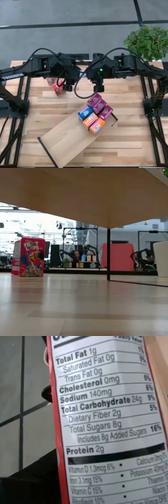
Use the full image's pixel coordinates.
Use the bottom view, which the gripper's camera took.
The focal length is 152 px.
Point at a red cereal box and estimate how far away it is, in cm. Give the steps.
Pixel: (110, 420)
Edge pixels: (54, 425), (161, 415)
Span in pixels = √((161 - 54)² + (425 - 415)²) = 107 px
Actual span ≈ 4.5 cm
Depth = focal length × actual span / span in pixels = 152 × 4.5 / 107 = 6.4 cm
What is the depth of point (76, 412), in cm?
6.2
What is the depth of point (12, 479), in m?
0.042
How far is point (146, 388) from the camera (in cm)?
6.4
